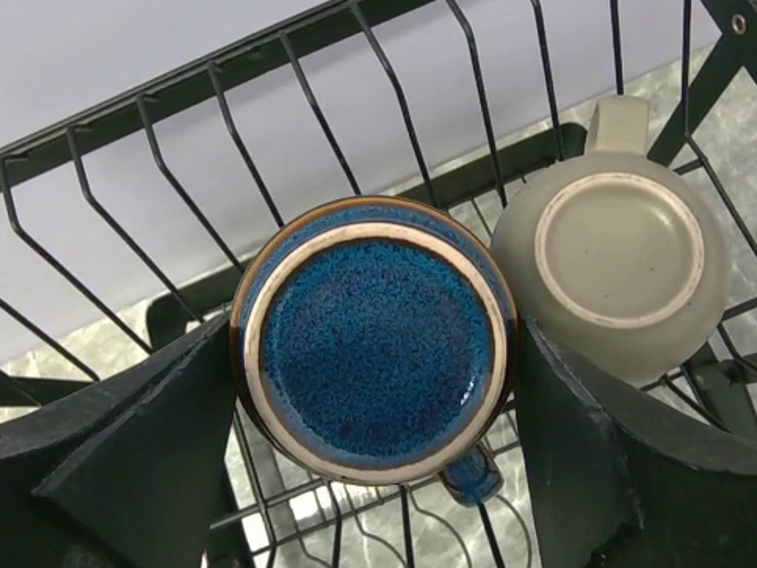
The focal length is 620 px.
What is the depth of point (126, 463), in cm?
8.5
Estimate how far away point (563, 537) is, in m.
0.097
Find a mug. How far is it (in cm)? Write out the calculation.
Pixel: (608, 250)
Opposite edges: (545, 172), (716, 323)
Size in pixels = sqrt((716 - 545)**2 + (323 - 172)**2) = 228 px
True size ~ 5.6 cm
Depth = focal length * true size / size in pixels = 620 * 5.6 / 228 = 15.2 cm
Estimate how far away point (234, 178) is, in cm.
35.8
